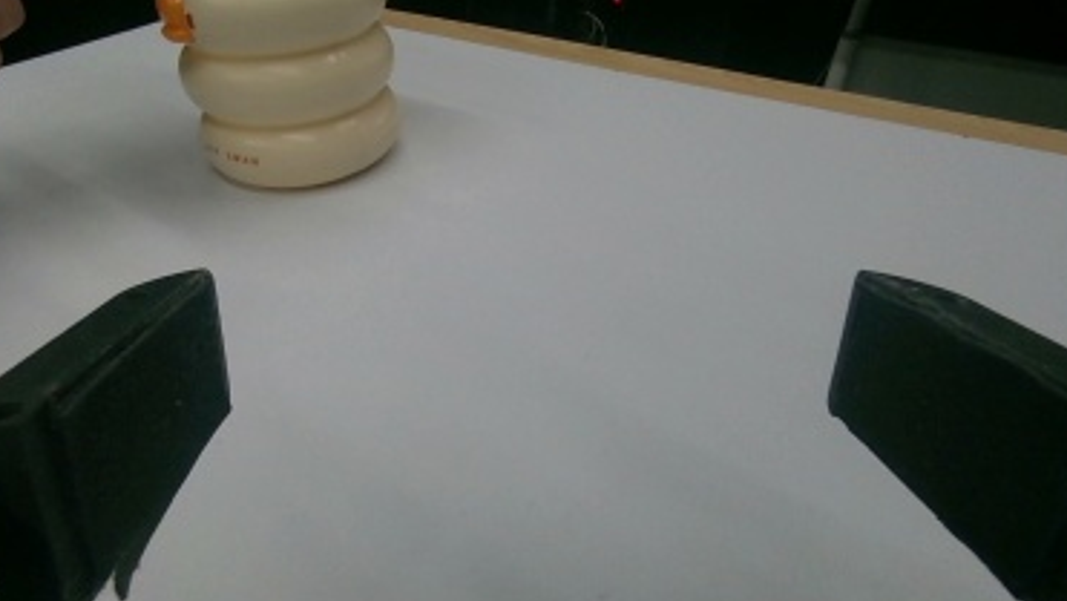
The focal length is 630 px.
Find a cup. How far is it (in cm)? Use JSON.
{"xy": [271, 10], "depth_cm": 24.9}
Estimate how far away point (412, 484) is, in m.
0.173
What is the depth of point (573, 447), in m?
0.182
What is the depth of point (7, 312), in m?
0.237
